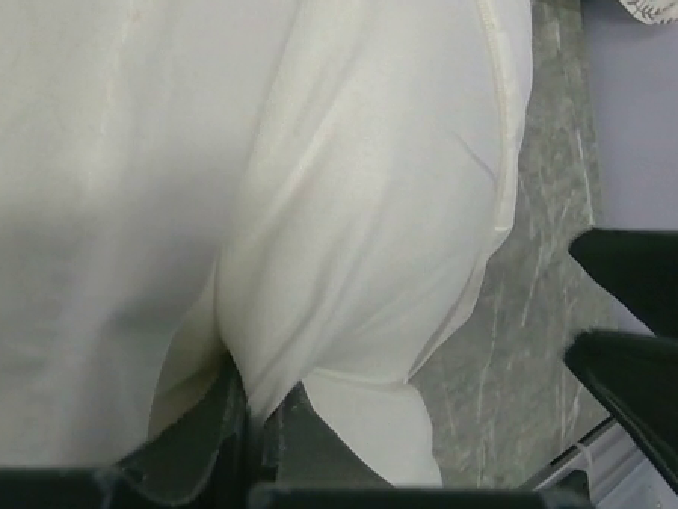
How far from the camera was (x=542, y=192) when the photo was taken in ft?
1.91

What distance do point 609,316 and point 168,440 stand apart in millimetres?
665

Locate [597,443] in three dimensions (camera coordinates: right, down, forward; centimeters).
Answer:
(27.2, 20.0, 63.1)

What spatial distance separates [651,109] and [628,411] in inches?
23.63

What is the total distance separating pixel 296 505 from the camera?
0.03m

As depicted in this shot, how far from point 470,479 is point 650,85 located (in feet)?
1.56

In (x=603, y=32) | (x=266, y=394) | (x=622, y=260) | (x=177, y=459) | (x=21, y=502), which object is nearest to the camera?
(x=21, y=502)

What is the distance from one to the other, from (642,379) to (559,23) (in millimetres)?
534

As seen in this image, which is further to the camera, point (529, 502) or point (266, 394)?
point (266, 394)

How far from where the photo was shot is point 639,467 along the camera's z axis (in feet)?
2.30

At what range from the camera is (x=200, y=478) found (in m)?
0.07

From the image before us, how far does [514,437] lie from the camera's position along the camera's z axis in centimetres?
52.6

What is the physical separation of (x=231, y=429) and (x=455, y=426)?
0.41 m

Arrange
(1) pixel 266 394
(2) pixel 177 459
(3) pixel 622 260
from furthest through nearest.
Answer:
(3) pixel 622 260 > (1) pixel 266 394 > (2) pixel 177 459

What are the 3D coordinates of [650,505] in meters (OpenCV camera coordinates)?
(0.378, 0.306, 0.725)

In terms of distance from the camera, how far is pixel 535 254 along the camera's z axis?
1.855 ft

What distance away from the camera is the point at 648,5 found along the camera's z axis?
25.40 inches

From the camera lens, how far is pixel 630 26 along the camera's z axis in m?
0.69

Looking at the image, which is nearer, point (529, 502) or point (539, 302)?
point (529, 502)

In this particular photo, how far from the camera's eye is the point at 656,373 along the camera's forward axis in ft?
0.57

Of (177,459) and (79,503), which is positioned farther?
(177,459)

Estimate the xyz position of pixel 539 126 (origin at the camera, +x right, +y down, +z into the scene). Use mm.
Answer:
(188, -120, 583)

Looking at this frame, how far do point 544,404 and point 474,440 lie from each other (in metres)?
0.12
